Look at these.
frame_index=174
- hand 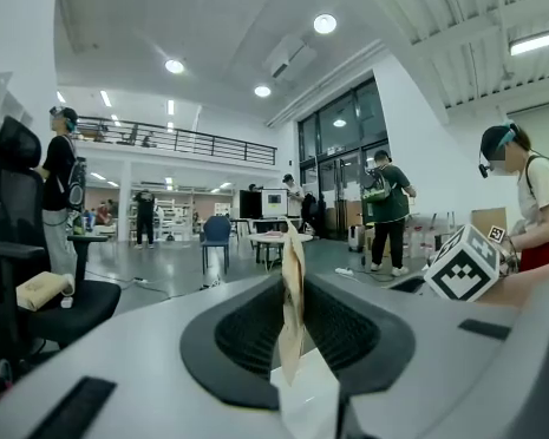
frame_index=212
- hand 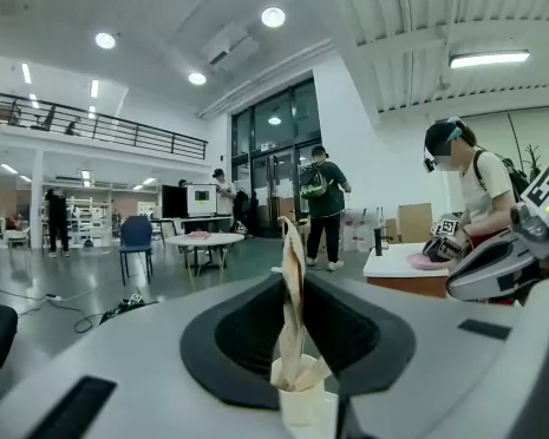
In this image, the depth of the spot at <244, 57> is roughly 3.6 m.
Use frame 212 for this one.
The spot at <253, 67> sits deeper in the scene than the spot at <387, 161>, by 1.3 m.
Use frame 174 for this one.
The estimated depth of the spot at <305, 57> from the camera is 3.5 m.
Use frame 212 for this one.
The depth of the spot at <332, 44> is 2.8 m.
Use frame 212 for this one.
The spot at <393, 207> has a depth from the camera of 3.0 m.
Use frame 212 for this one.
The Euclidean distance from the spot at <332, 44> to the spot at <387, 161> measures 3.1 m.
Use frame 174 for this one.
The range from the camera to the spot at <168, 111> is 5.9 m.
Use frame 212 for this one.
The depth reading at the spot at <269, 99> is 4.7 m.
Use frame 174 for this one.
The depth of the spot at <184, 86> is 4.8 m.
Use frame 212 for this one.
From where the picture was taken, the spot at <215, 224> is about 2.6 m away.
